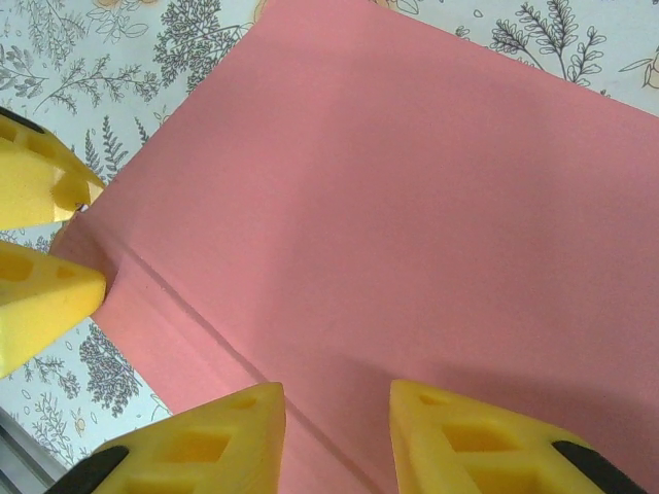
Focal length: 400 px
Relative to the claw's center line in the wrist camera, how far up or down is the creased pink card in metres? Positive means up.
0.030
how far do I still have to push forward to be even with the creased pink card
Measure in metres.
0.055
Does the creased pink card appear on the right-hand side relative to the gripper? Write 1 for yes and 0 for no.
1
